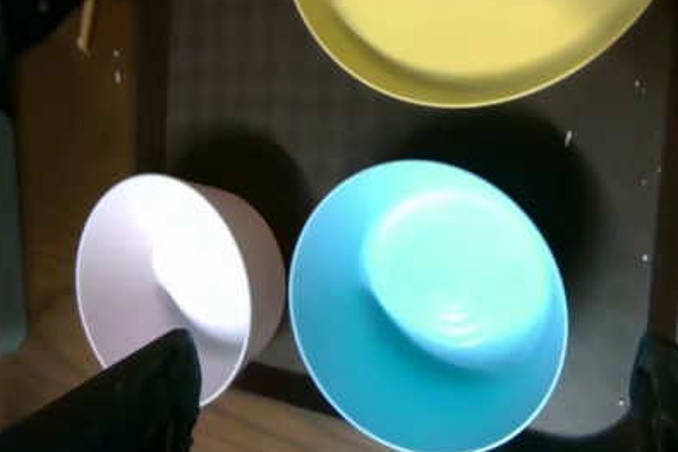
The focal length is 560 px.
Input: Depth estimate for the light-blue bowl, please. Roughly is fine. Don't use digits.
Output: twenty-seven centimetres
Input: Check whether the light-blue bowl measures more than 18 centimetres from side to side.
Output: no
